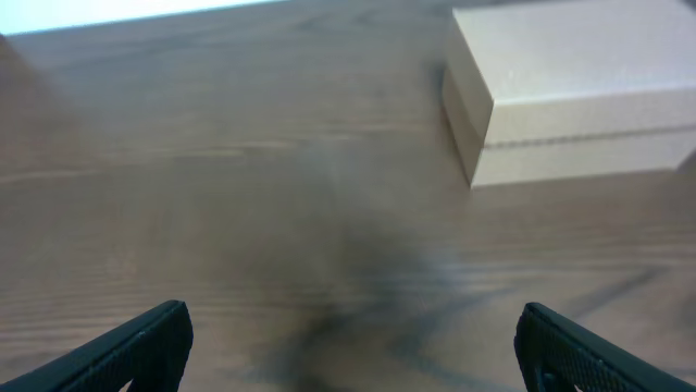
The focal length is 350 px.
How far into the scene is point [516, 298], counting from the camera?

26.7 centimeters.

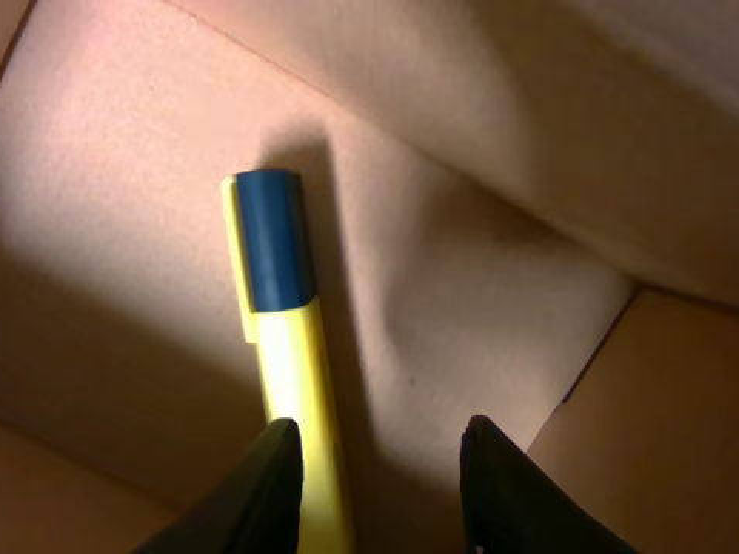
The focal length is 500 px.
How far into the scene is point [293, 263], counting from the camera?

12.9 centimeters.

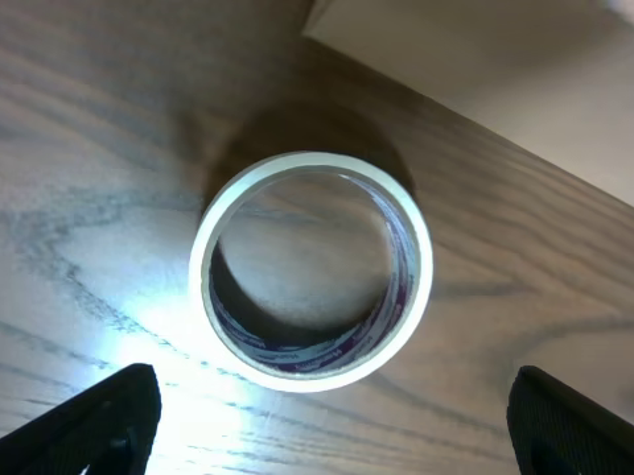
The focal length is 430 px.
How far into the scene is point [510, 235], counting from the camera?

19.5 centimeters.

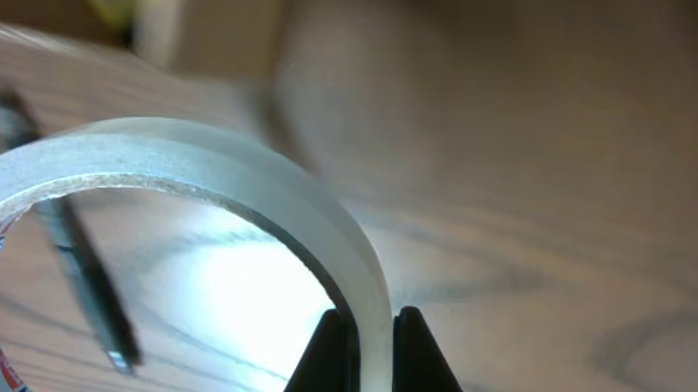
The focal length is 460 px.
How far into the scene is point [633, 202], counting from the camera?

20.5 centimeters.

